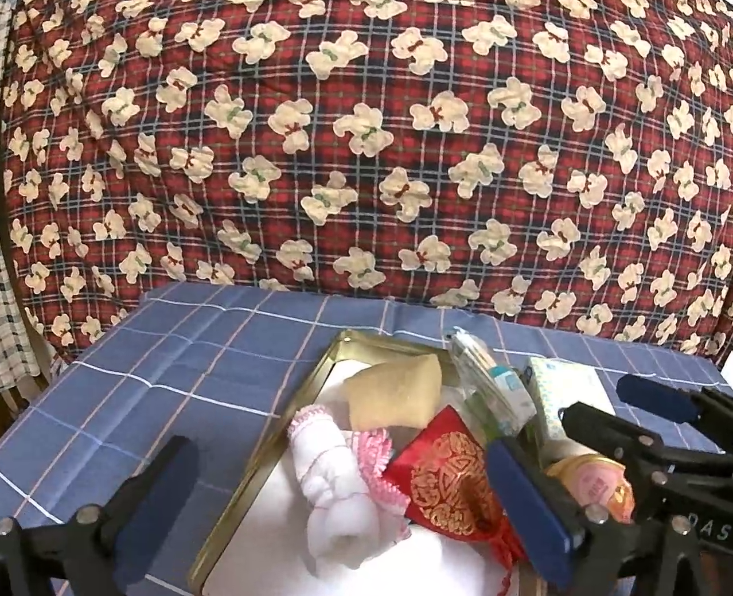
Between the dotted tissue pack at <564, 389> and the gold metal tray at <260, 467>, which is nearer the lens?
Answer: the gold metal tray
Give the depth of the spot at pixel <327, 424> relative to the camera. (Unit: inches)
Answer: 8.0 in
what is distance of the tan sponge at <394, 396> to the camera
(Unit: inches)
Answer: 9.0 in
ok so the red plaid teddy-bear blanket at <380, 137> and the round pink-lidded tin at <595, 486>, which one is further away from the camera in this shot
Answer: the red plaid teddy-bear blanket
Now find how far the red plaid teddy-bear blanket at <380, 137> is from the dotted tissue pack at <564, 389>. (Unit: inches)
Answer: 14.3 in
what depth is the spot at pixel <187, 397> at
(Unit: inches)
Answer: 12.1 in
need distance the round pink-lidded tin at <595, 486> to the tan sponge at <394, 396>
(Unit: inches)
Answer: 6.8 in
Distance from the gold metal tray at <260, 467> to the spot at pixel <187, 397>? (Unit: inches)
Answer: 5.8 in
